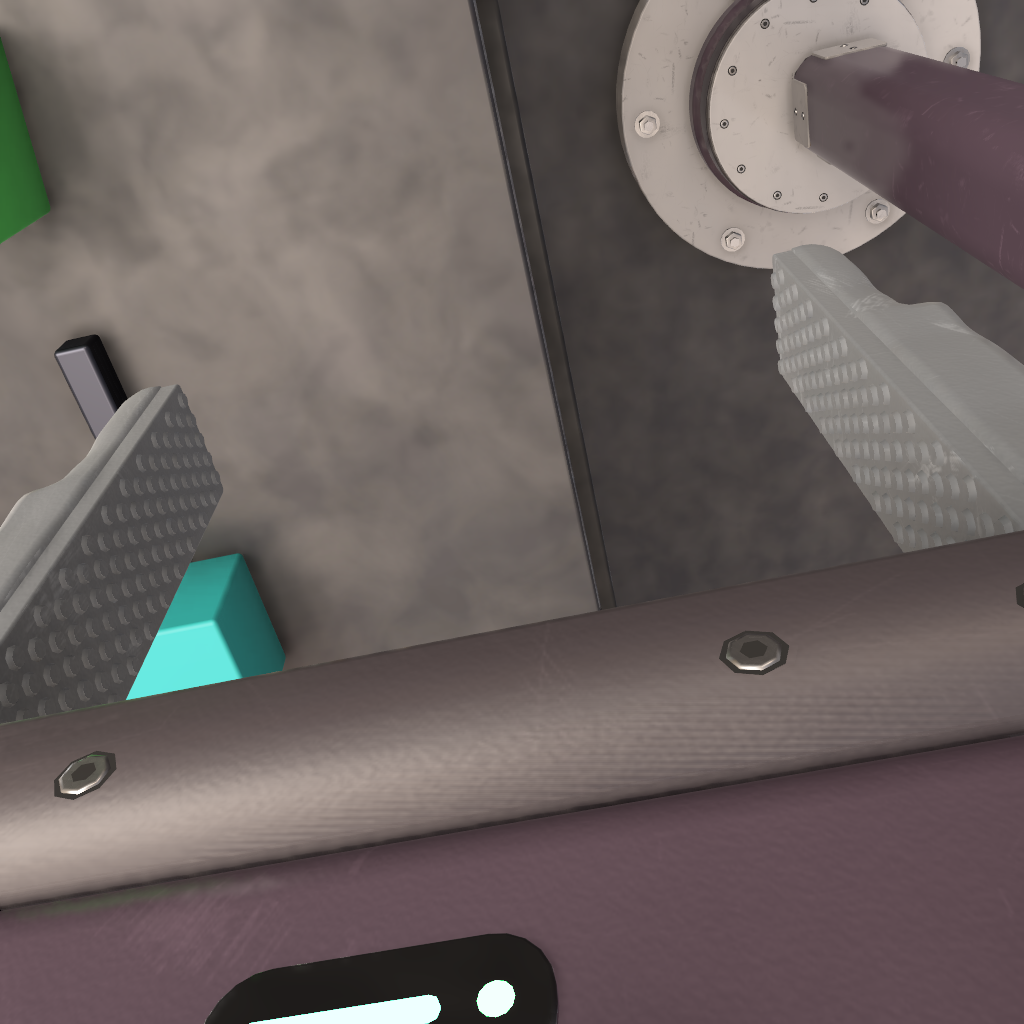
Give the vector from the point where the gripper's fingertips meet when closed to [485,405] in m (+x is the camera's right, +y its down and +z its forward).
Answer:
(-0.005, -0.017, 0.203)

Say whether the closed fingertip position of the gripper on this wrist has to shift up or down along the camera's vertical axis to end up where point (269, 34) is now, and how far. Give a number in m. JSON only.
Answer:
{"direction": "up", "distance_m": 0.130}

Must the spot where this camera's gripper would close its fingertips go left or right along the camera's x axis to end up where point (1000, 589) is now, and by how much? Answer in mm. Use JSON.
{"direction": "right", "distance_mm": 40}

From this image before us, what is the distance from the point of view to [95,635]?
13.5 cm

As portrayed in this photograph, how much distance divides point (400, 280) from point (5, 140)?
0.442ft

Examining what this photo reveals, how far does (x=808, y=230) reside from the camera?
1050mm

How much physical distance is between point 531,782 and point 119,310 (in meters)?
0.347

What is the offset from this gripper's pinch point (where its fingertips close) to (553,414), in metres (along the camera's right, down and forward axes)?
(0.022, -0.014, 0.205)

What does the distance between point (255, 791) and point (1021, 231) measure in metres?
0.579

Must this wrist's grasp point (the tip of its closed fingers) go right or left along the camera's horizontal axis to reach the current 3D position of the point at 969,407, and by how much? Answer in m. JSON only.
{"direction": "right", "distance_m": 0.058}

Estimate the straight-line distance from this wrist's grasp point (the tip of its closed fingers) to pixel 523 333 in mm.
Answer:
193

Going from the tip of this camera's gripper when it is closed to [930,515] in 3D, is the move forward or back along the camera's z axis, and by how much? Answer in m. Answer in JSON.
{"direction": "back", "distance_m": 0.069}

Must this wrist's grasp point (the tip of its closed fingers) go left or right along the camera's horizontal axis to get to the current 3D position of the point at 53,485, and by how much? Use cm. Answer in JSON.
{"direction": "left", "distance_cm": 6.5}

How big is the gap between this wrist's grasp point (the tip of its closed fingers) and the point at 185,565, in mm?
63

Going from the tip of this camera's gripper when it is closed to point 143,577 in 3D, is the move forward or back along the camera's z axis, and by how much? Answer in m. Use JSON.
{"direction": "back", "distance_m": 0.032}

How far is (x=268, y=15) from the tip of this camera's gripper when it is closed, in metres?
0.202

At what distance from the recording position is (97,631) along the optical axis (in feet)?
0.444

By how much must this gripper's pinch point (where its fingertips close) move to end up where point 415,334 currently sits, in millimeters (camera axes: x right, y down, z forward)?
(-31, -42, 187)

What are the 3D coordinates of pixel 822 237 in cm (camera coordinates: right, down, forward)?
(33.6, -29.7, 105.4)

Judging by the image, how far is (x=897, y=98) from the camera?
27.50 inches
